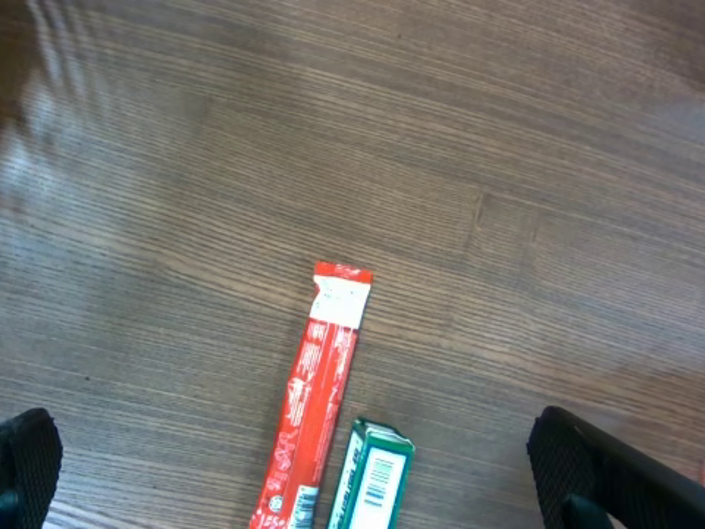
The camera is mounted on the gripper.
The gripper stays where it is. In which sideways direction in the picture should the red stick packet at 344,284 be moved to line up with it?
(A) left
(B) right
(A) left
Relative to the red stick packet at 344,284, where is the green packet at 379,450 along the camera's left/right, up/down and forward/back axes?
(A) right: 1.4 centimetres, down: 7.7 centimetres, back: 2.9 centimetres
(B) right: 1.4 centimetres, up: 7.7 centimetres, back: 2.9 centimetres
(A) right: 1.4 centimetres, down: 7.7 centimetres, back: 2.9 centimetres
